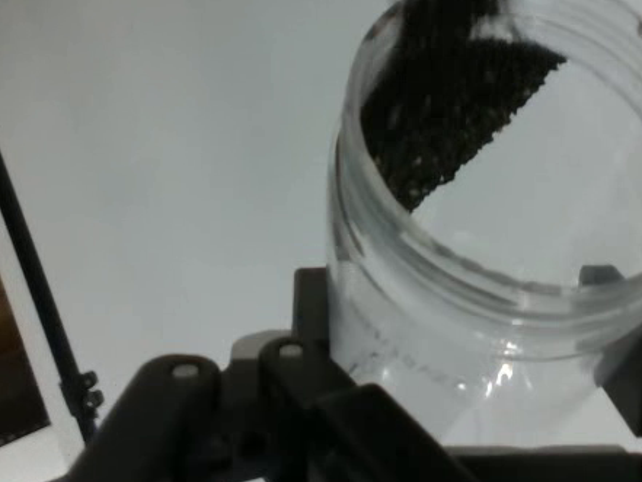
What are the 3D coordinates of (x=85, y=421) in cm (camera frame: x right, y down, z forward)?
(-21.0, 16.1, 80.0)

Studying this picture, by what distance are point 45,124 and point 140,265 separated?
0.194 m

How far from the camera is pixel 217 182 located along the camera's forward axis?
989 mm

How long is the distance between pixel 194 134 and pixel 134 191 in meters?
0.095

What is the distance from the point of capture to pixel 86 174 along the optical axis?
3.297 ft

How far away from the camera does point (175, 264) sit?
1.002m

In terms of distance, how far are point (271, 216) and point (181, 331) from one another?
0.550 ft

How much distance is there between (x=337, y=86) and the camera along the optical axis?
96.5 centimetres

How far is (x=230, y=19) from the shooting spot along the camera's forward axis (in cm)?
97.3

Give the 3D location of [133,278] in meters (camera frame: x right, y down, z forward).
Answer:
(-0.214, 0.043, 1.009)

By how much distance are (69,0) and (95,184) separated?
8.24 inches

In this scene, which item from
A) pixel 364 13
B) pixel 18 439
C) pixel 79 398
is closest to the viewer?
pixel 79 398

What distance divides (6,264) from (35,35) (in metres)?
0.261

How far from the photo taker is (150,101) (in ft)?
3.248

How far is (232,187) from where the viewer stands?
0.987 m

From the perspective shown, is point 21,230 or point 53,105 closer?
point 21,230

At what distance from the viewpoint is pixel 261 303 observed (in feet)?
3.265

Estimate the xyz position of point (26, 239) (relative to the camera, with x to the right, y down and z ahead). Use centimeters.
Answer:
(-26.8, -0.2, 80.9)

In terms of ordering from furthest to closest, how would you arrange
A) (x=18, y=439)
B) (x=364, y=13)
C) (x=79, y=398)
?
(x=18, y=439)
(x=364, y=13)
(x=79, y=398)

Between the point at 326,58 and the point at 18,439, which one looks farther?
the point at 18,439

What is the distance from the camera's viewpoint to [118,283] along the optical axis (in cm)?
101.1

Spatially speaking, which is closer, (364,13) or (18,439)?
(364,13)

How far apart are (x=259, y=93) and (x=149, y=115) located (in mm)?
129
